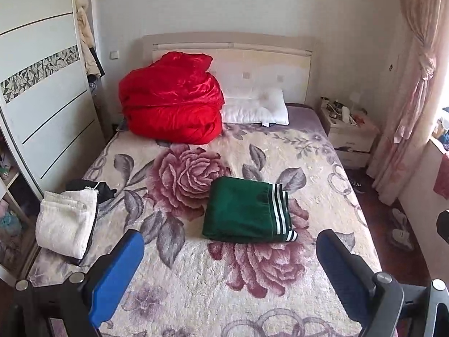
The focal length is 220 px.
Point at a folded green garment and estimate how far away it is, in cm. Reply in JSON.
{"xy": [246, 211], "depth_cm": 84.7}
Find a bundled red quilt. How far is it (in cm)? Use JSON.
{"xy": [171, 102], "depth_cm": 115.1}
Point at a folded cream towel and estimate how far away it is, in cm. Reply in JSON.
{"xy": [64, 227], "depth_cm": 66.7}
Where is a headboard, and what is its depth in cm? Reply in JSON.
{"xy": [264, 60], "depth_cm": 156.8}
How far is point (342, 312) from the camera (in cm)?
56.4
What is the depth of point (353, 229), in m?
0.837
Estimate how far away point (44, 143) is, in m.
1.139
